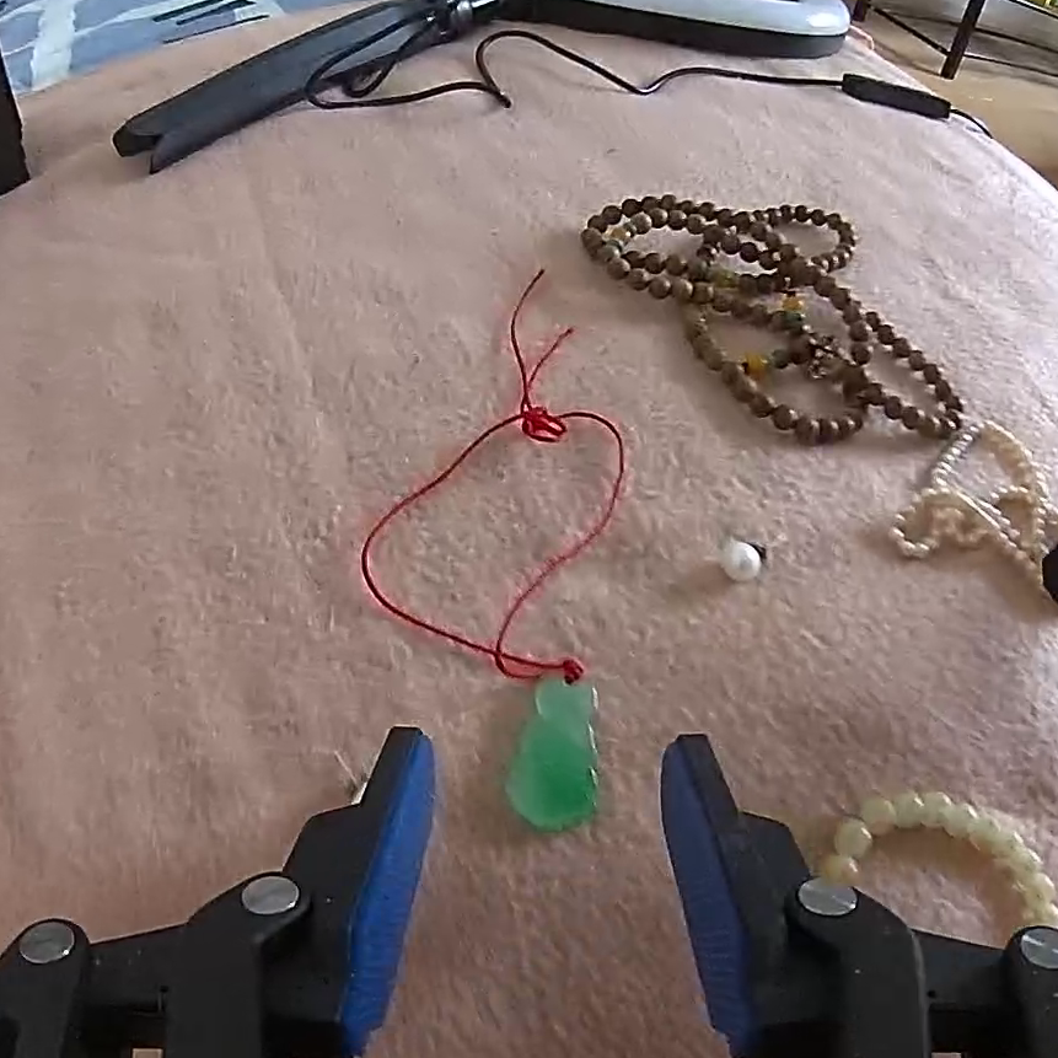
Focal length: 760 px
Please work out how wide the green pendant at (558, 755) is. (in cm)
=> Approx. 1.6 cm.
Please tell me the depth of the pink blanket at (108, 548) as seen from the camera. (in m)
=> Approx. 0.157 m.
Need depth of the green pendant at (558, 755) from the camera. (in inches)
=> Approx. 5.6 in.
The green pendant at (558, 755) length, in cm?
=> Approx. 3.1 cm.
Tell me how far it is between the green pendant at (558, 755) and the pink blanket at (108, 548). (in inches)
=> Approx. 4.4 in.
